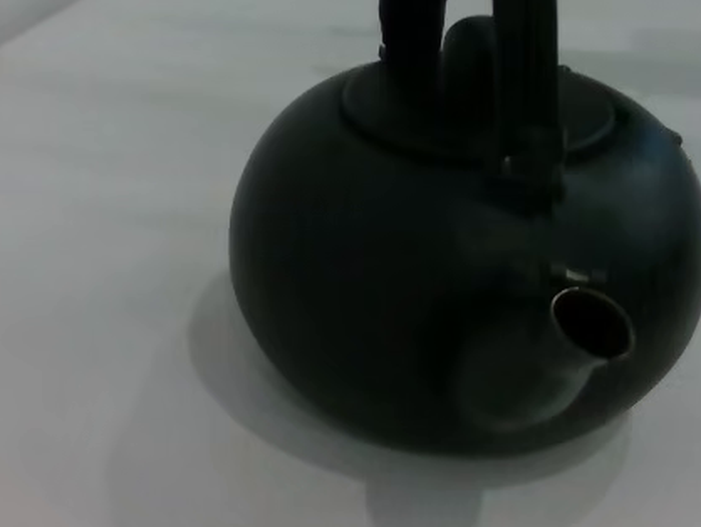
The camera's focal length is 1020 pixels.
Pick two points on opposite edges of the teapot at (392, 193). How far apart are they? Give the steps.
Physical span ≈ 11.5 cm
Edges: (232, 275), (606, 86)
Span in the image = √((606 − 232)² + (275 − 86)²) = 419 px
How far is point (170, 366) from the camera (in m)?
0.326
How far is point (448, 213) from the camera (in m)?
0.241
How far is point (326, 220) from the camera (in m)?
0.260
